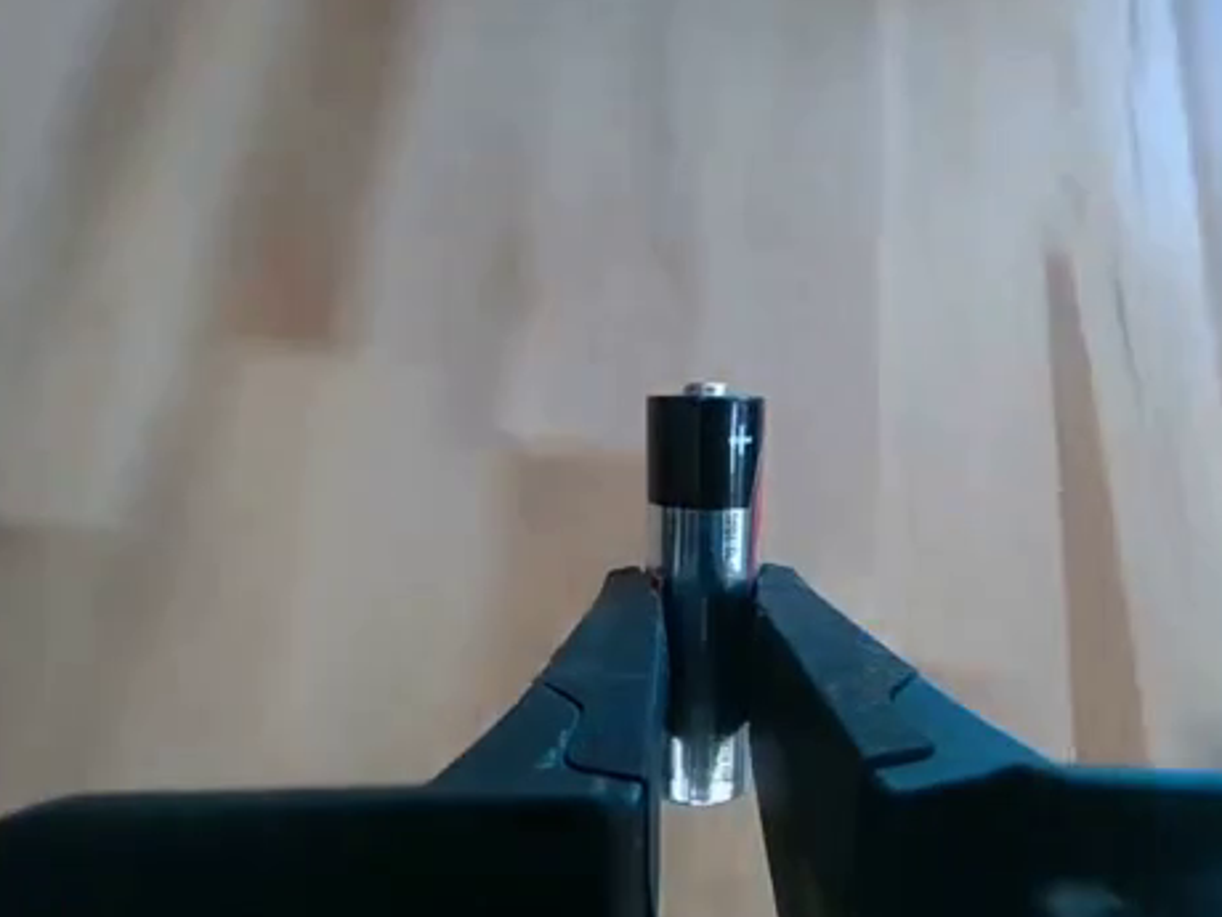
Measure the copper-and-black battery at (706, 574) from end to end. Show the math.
Real size ~ 4.7 cm
Edges: (706, 384), (706, 804)
Apparent size = 804 - 384 = 420 px
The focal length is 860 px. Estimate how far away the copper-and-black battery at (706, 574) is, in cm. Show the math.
Depth = focal length * real size / apparent size = 860 * 4.7 / 420 = 9.6 cm
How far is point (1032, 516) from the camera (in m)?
0.20
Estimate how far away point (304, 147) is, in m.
0.23
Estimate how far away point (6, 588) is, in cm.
19.4
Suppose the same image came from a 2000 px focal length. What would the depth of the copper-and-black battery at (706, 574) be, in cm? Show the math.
Depth = focal length * real size / apparent size = 2000 * 4.7 / 420 = 22.4 cm
